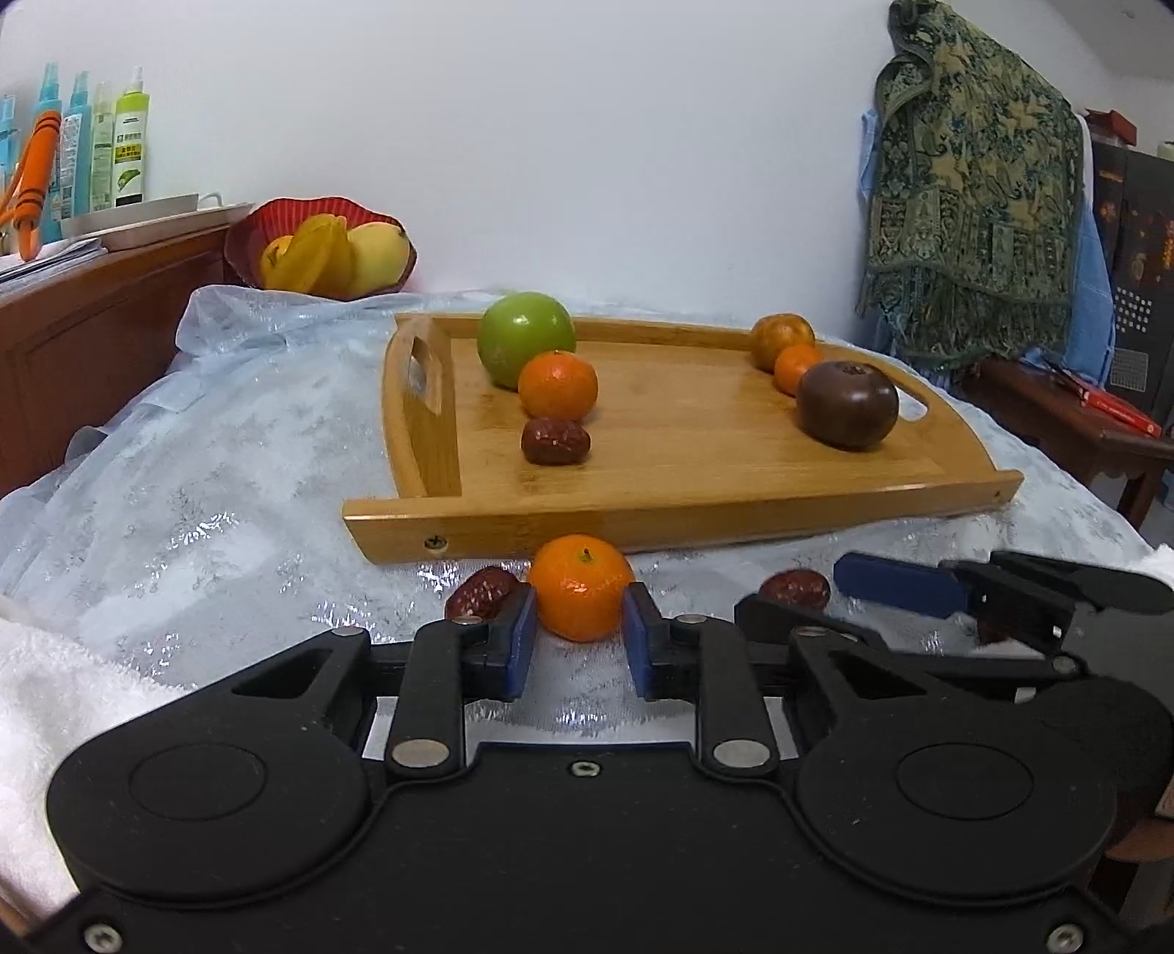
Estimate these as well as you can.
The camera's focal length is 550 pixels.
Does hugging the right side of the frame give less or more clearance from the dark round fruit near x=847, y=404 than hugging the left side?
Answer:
less
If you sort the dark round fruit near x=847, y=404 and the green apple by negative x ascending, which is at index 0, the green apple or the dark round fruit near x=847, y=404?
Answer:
the dark round fruit
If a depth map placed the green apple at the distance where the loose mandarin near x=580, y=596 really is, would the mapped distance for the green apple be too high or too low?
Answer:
too low
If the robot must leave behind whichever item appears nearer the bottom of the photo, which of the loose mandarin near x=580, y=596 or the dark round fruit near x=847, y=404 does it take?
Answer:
the dark round fruit
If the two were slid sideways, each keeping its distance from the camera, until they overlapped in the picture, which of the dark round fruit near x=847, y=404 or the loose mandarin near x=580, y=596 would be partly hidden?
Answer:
the dark round fruit
